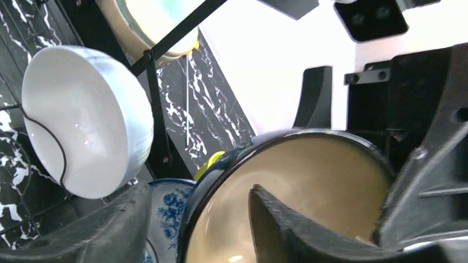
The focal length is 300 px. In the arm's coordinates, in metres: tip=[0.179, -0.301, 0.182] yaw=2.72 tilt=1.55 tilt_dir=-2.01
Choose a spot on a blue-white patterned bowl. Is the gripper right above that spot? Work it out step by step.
Blue-white patterned bowl: at (170, 189)
Spot straight below the gripper: (198, 189)
Offset right in the image ≈ 0.064 m, ignoring height (the point only appears left of the landing spot because of the viewpoint)
Offset up in the image ≈ 0.067 m
Image right, in the arm's axes = (cos(yaw), sin(yaw)) = (cos(2.72), sin(2.72)) = (-0.912, 0.409)
Image up, in the arm's axes = (-sin(yaw), cos(yaw)) = (-0.409, -0.912)
Move = offset right · image right + offset up · image up = 0.064 · (-0.912, 0.409) + 0.067 · (-0.409, -0.912) = (-0.086, -0.035) m
New position = tip + move = (0.179, -0.301) + (-0.086, -0.035) = (0.093, -0.336) m
Length of the move = √((-0.086)² + (-0.035)²) = 0.093 m
Lined up (within 0.02 m)? 0.093 ≥ 0.02, so no
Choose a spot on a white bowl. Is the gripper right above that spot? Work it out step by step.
White bowl: at (82, 94)
Spot straight below the gripper: (198, 189)
Offset right in the image ≈ -0.034 m
Offset up in the image ≈ 0.128 m
Image right, in the arm's axes = (cos(yaw), sin(yaw)) = (cos(2.72), sin(2.72)) = (-0.912, 0.409)
Image up, in the arm's axes = (-sin(yaw), cos(yaw)) = (-0.409, -0.912)
Move = offset right · image right + offset up · image up = -0.034 · (-0.912, 0.409) + 0.128 · (-0.409, -0.912) = (-0.021, -0.131) m
New position = tip + move = (0.179, -0.301) + (-0.021, -0.131) = (0.158, -0.432) m
Length of the move = √((-0.021)² + (-0.131)²) = 0.133 m
Lined up (within 0.02 m)? 0.133 ≥ 0.02, so no
